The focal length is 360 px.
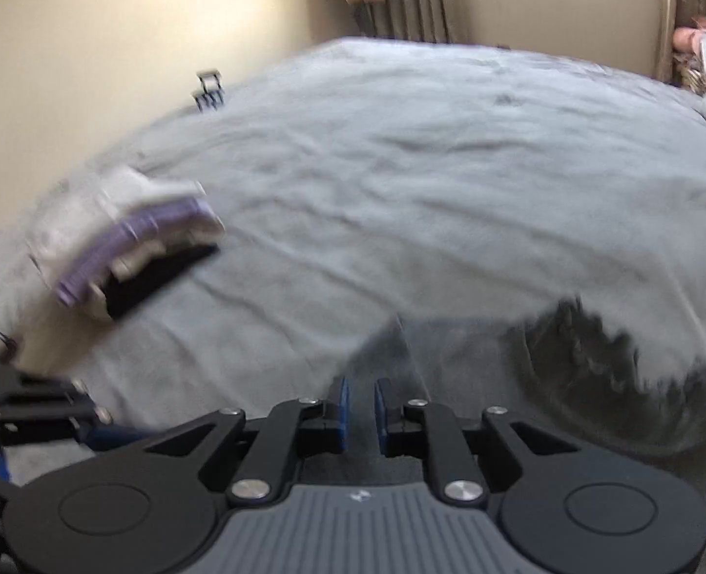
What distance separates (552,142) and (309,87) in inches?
25.26

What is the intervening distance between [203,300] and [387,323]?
0.151 metres

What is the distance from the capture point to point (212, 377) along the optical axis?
0.217 meters

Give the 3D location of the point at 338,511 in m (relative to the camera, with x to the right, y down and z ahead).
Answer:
(-0.003, 0.037, 0.052)

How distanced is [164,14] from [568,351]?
6.683 ft

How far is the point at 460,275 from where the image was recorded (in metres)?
0.247

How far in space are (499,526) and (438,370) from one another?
5.83 inches

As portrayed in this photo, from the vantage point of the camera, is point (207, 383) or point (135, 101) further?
point (135, 101)

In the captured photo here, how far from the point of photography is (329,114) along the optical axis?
59.2 centimetres

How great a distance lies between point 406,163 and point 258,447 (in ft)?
1.219

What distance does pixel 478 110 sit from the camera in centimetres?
50.4

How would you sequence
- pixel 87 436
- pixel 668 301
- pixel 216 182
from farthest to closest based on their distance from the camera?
pixel 216 182 > pixel 668 301 > pixel 87 436

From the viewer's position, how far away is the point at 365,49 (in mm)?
1220

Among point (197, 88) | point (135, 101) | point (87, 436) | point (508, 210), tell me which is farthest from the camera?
point (197, 88)

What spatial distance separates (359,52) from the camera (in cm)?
119.2

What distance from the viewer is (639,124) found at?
1.421ft

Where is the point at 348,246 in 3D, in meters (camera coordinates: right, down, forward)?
(-0.004, -0.033, 0.293)

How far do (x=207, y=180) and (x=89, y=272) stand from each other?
0.265m

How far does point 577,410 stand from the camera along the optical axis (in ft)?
0.505

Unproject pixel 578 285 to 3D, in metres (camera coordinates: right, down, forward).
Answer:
(0.156, -0.002, 0.217)

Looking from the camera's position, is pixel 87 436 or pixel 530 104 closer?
pixel 87 436

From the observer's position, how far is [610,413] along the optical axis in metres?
0.145

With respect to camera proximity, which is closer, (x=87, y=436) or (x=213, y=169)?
(x=87, y=436)
